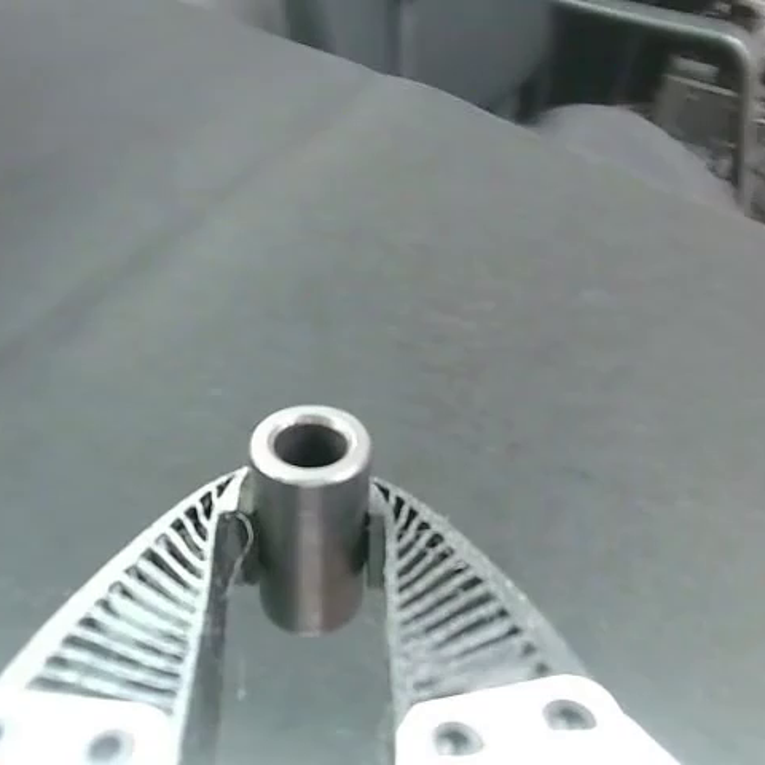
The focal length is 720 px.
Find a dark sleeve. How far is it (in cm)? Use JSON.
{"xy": [308, 542], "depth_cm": 11.7}
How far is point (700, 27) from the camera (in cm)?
101.5
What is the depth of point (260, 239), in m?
0.355
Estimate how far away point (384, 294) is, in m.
0.333
